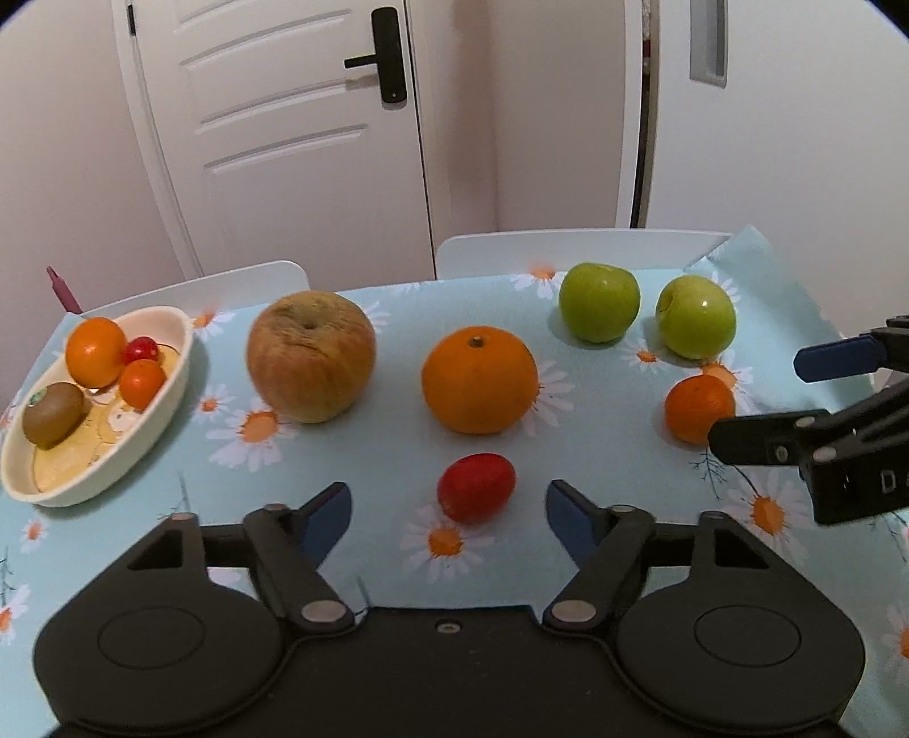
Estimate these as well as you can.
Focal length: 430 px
Question: A list of the two items meant to run from right to left was accidentally written left to right. Which item heads that mistaken list, the large orange at (481, 380) or the small red fruit at (143, 347)?
Answer: the small red fruit

Question: If they were exactly equal in size, which would fill more of the frame: the small red fruit at (143, 347) or the red oval fruit at (478, 485)?
Answer: the red oval fruit

Question: If a scanner read the photo column by column starting from the right, which would it reach first: the small red fruit at (143, 347) or the large orange at (481, 380)?
Answer: the large orange

Question: From the point of view of a person staring straight into this camera, is the white dish at (169, 326) toward their right or left?
Answer: right

